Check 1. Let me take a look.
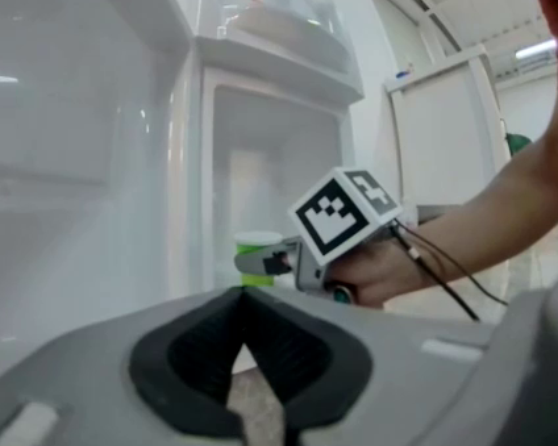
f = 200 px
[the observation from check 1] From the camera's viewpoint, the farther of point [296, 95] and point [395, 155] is point [395, 155].
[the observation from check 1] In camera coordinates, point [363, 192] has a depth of 168 millimetres.
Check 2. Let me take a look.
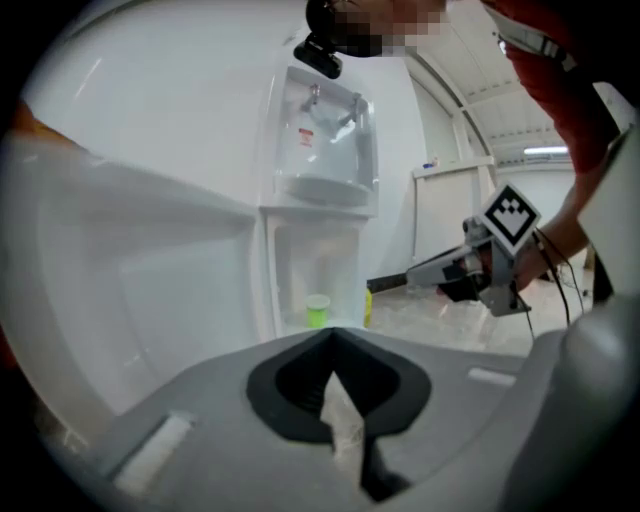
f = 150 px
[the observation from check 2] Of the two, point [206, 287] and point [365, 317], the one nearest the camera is point [206, 287].
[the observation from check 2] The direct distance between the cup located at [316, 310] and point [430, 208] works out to 890 millimetres.
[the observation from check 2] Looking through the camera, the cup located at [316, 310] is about 387 millimetres away.
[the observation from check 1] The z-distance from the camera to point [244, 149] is 375 millimetres.
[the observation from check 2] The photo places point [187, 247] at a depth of 129 millimetres.
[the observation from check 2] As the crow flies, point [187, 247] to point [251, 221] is 115 millimetres.
